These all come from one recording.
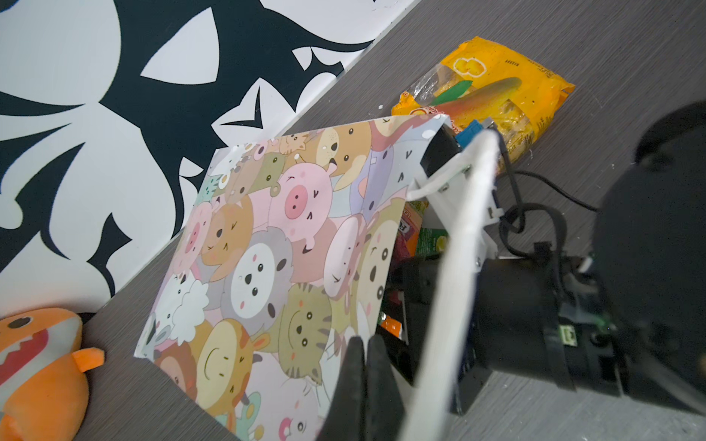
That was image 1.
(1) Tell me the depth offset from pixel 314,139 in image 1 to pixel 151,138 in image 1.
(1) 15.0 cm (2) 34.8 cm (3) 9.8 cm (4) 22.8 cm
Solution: 1
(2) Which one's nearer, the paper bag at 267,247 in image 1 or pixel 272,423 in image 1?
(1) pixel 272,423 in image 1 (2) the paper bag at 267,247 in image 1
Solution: 1
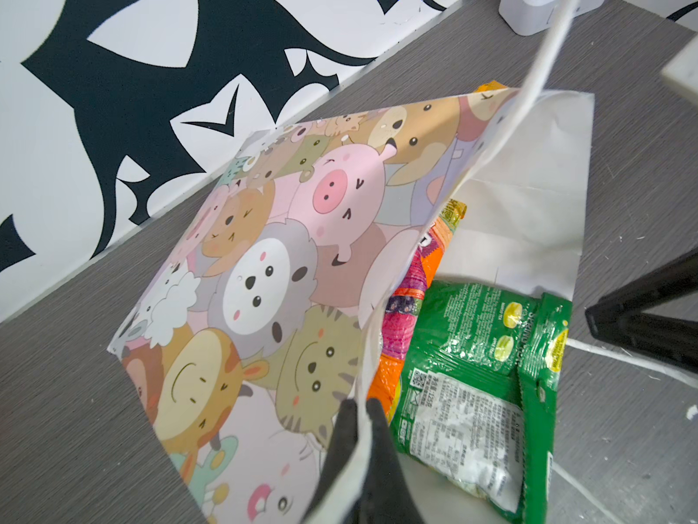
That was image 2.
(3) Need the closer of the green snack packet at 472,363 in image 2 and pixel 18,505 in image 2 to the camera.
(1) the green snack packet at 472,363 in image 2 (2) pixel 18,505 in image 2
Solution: 1
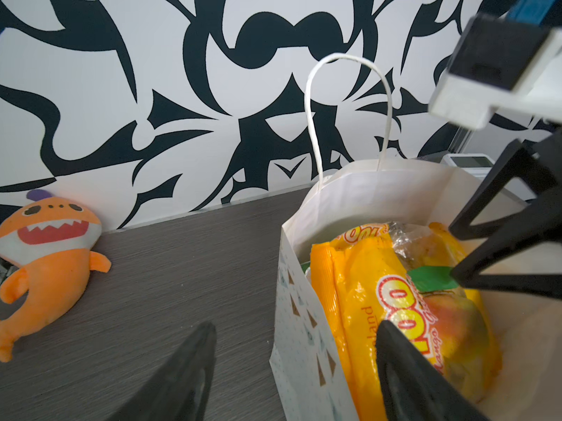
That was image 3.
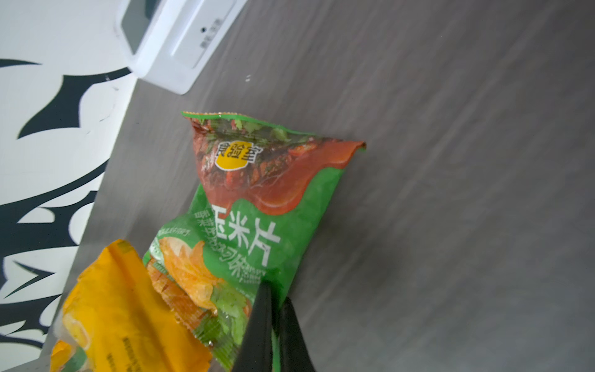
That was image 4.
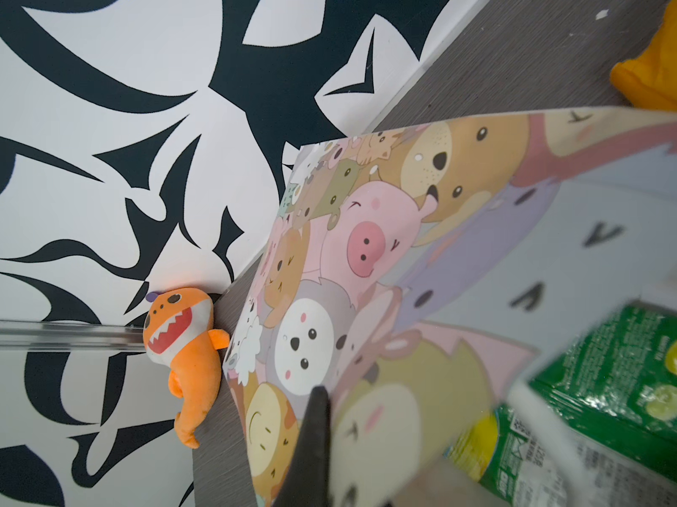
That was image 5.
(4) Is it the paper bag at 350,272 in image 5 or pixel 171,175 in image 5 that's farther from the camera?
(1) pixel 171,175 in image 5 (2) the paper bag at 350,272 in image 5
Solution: 1
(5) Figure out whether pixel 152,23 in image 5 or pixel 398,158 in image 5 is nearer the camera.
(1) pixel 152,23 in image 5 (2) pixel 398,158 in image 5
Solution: 2
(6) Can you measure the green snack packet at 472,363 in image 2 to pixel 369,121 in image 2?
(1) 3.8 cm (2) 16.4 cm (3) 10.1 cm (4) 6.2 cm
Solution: 2
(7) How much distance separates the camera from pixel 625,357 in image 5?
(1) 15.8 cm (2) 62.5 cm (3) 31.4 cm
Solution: 1
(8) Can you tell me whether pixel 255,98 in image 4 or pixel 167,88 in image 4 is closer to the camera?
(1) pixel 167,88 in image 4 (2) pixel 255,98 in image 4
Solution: 2
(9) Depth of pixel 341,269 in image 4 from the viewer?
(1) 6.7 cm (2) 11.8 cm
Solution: 2
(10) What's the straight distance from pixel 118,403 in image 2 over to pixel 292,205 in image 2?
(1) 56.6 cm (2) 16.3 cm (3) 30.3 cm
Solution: 3
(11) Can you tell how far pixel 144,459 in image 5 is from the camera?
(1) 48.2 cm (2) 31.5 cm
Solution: 1
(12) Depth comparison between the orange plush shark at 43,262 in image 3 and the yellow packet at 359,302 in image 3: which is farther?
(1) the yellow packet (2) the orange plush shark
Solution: 2
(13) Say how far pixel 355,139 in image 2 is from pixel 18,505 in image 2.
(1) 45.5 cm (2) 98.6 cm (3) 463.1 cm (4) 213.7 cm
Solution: 1
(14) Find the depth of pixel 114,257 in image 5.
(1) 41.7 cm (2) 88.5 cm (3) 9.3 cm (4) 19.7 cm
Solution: 1
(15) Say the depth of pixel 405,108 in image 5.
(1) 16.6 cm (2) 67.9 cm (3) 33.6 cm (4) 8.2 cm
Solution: 3
